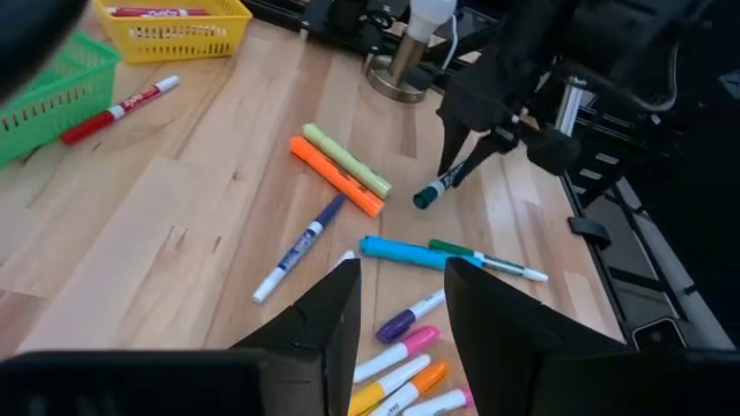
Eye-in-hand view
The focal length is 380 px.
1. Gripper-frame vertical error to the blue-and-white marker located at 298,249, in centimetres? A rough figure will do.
Shift 8 centimetres down.
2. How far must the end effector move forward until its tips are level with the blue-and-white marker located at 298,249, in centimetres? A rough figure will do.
Something like 19 centimetres.
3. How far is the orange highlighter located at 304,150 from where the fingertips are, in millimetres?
304 millimetres from the fingertips.
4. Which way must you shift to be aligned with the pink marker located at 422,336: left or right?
Confirmed: right.
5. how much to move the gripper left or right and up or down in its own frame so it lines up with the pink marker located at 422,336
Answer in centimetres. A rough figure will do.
You'd move 3 centimetres right and 14 centimetres down.
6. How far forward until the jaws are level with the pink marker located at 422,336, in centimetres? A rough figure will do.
15 centimetres in the pointing direction.
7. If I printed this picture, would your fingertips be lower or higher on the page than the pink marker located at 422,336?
The fingertips are higher in the picture.
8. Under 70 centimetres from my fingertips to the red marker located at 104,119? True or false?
True
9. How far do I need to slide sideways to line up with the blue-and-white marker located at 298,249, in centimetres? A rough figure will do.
7 centimetres left.
